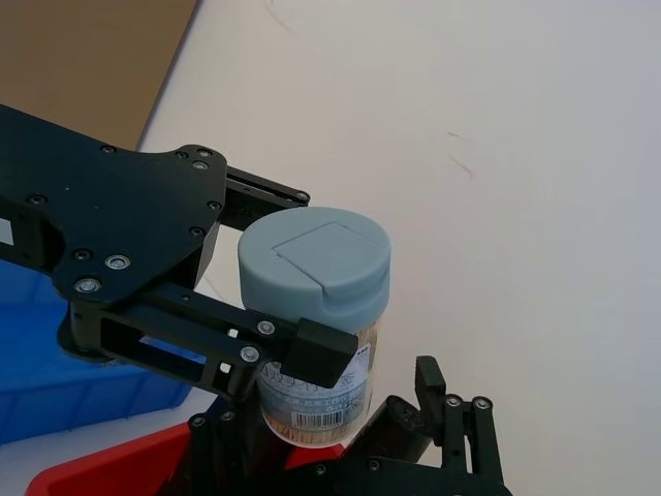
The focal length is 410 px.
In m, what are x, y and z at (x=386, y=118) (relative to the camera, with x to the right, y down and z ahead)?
(0.069, -0.153, 0.477)

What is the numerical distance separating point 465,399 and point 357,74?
393 millimetres

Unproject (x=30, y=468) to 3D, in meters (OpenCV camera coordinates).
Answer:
(-0.220, 0.163, 0.299)

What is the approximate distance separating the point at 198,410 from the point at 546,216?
393 millimetres

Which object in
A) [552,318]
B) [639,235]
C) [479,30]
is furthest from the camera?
[479,30]

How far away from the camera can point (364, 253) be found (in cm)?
12.0

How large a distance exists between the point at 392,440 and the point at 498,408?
13.9 cm

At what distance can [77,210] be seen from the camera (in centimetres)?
13.2

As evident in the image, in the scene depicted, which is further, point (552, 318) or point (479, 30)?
point (479, 30)

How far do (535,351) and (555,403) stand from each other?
0.047 meters

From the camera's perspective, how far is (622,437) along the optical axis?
0.332 meters

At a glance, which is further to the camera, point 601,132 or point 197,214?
point 601,132

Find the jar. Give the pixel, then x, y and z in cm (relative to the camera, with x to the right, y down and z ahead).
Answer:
(314, 274), at (-0.4, 0.7, 11.4)

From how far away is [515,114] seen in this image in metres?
0.395

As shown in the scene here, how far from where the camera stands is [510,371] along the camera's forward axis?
0.384 metres

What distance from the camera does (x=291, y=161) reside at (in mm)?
558

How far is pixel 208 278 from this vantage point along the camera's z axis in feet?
2.090

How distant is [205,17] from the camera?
0.689 m
